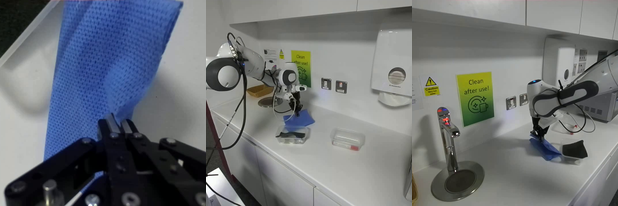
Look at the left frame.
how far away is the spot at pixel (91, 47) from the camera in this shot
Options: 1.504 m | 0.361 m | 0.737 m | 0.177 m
0.177 m

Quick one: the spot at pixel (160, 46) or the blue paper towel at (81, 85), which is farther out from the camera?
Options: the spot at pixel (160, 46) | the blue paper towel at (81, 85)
the blue paper towel at (81, 85)

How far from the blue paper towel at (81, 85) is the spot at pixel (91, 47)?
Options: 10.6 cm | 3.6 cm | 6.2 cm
3.6 cm

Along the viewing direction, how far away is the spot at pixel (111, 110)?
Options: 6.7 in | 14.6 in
6.7 in

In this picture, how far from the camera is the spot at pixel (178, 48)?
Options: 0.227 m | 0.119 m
0.227 m

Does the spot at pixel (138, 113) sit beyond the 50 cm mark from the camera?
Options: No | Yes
No

